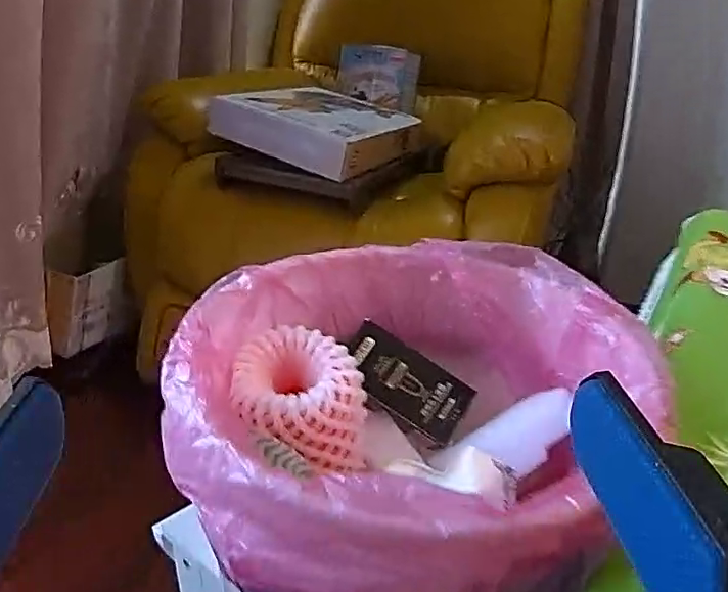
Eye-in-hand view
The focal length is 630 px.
Along the viewing direction, how far away is the spot at (569,396) (millimeters)? Digits only.
Answer:
339
What distance is there between the spot at (220,331) and the spot at (490,142) (millimeters)? Digits only.
Answer:
856
The spot at (681,542) closer than the spot at (562,356)? (Y/N)
Answer:
Y
